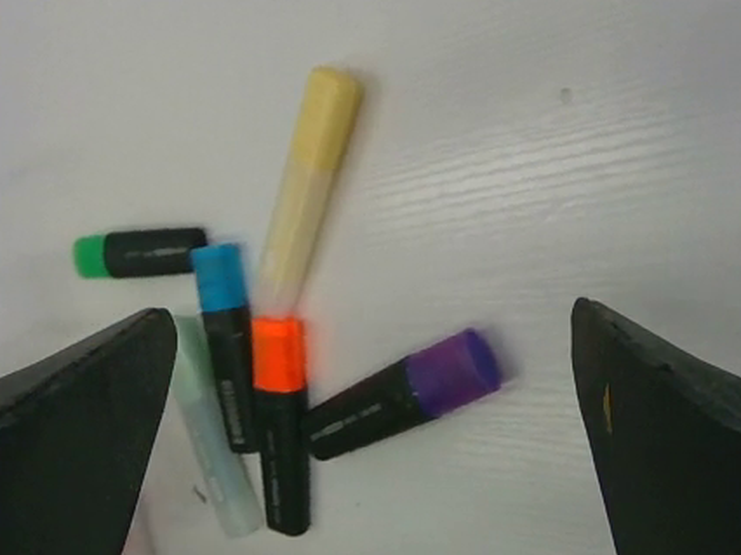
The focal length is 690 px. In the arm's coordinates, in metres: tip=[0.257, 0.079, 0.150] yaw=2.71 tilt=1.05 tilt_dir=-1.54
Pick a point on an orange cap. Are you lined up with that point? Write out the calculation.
Orange cap: at (277, 336)
Spot straight below the gripper: (591, 284)
Gap right in the picture ≈ -0.144 m
Gap up in the picture ≈ -0.027 m
Picture right, in the arm's axes = (cos(yaw), sin(yaw)) = (cos(2.71), sin(2.71)) = (-0.908, 0.418)
Picture up, in the arm's axes = (-sin(yaw), cos(yaw)) = (-0.418, -0.908)
Move = gap right × picture right + gap up × picture up = -0.144 × (-0.908, 0.418) + (-0.027) × (-0.418, -0.908) = (0.142, -0.036) m
New position = tip + move = (0.257, 0.079) + (0.142, -0.036) = (0.399, 0.043) m
Length of the move = √(0.142² + (-0.036)²) = 0.146 m
Lined up (within 0.02 m)? 0.146 ≥ 0.02, so no
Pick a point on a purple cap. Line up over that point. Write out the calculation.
Purple cap: at (454, 371)
Spot straight below the gripper: (591, 284)
Gap right in the picture ≈ -0.048 m
Gap up in the picture ≈ -0.033 m
Picture right, in the arm's axes = (cos(yaw), sin(yaw)) = (cos(2.71), sin(2.71)) = (-0.908, 0.418)
Picture up, in the arm's axes = (-sin(yaw), cos(yaw)) = (-0.418, -0.908)
Move = gap right × picture right + gap up × picture up = -0.048 × (-0.908, 0.418) + (-0.033) × (-0.418, -0.908) = (0.057, 0.010) m
New position = tip + move = (0.257, 0.079) + (0.057, 0.010) = (0.314, 0.089) m
Length of the move = √(0.057² + 0.010²) = 0.058 m
Lined up to begin with (within 0.02 m)? 0.058 ≥ 0.02, so no
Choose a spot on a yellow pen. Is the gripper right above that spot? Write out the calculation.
Yellow pen: at (331, 101)
Spot straight below the gripper: (591, 284)
Gap right in the picture ≈ -0.099 m
Gap up in the picture ≈ 0.073 m
Picture right, in the arm's axes = (cos(yaw), sin(yaw)) = (cos(2.71), sin(2.71)) = (-0.908, 0.418)
Picture up, in the arm's axes = (-sin(yaw), cos(yaw)) = (-0.418, -0.908)
Move = gap right × picture right + gap up × picture up = -0.099 × (-0.908, 0.418) + 0.073 × (-0.418, -0.908) = (0.059, -0.108) m
New position = tip + move = (0.257, 0.079) + (0.059, -0.108) = (0.316, -0.029) m
Length of the move = √(0.059² + (-0.108)²) = 0.123 m
Lined up (within 0.02 m)? 0.123 ≥ 0.02, so no
